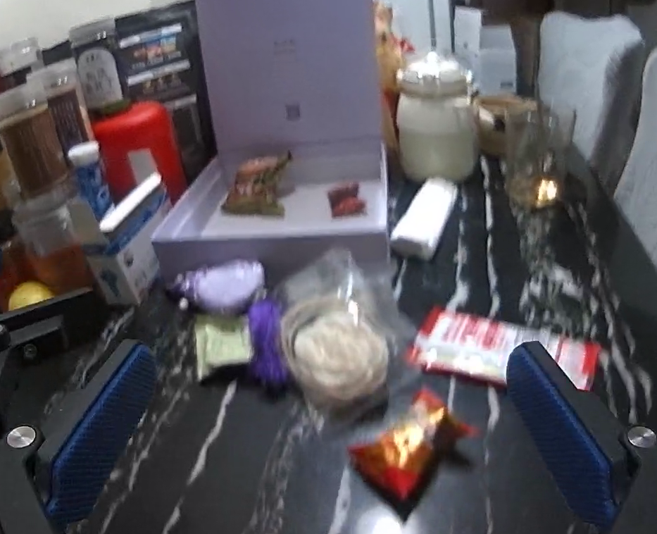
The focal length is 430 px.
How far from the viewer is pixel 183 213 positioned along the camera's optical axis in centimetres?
45.5

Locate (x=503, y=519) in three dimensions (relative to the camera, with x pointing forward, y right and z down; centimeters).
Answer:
(20.1, 9.7, 14.5)

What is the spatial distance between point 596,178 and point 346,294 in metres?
0.427

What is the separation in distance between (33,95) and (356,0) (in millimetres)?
371

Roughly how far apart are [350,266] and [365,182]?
256mm

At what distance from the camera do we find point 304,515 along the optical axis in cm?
22.2

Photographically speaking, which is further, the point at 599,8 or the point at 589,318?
the point at 599,8

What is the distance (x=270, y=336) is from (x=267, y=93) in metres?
0.337

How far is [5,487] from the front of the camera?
0.174ft

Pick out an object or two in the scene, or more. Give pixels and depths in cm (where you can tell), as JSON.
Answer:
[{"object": "purple tassel", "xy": [267, 345], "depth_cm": 30.6}, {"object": "lilac pouch", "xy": [222, 285], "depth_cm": 35.3}, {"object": "crinkled red snack packet", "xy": [408, 444], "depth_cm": 22.3}, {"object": "green sachet", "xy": [223, 343], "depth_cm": 33.1}, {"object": "tabletop", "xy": [271, 511], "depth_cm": 22.6}, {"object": "lilac box", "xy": [271, 229]}]

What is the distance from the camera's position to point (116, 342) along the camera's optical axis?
35.8 centimetres

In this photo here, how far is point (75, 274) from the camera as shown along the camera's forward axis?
1.235 ft

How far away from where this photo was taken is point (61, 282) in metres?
0.373

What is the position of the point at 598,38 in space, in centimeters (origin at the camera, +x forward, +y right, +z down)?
(62.6, 52.3, -42.1)

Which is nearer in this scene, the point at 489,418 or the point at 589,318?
the point at 489,418

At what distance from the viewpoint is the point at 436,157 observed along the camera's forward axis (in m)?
0.494

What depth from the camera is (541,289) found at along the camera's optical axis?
350mm
